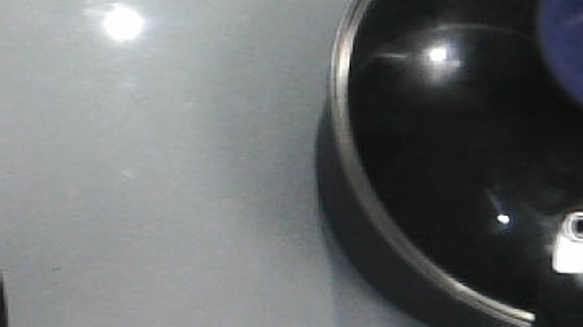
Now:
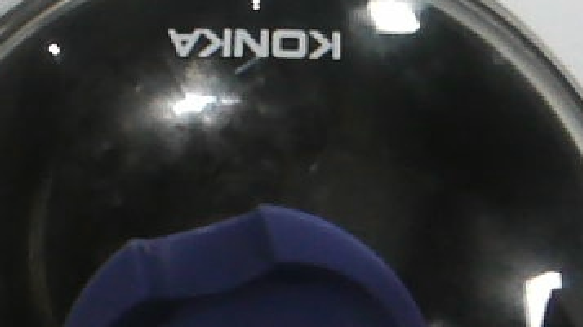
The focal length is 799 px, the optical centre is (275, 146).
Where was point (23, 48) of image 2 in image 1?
out of view
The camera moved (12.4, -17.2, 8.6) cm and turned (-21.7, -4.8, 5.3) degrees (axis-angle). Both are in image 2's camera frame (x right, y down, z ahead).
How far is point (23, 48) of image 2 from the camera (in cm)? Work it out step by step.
Same point in image 1: out of view, so can't triangulate
Estimated depth ≈ 17.2 cm
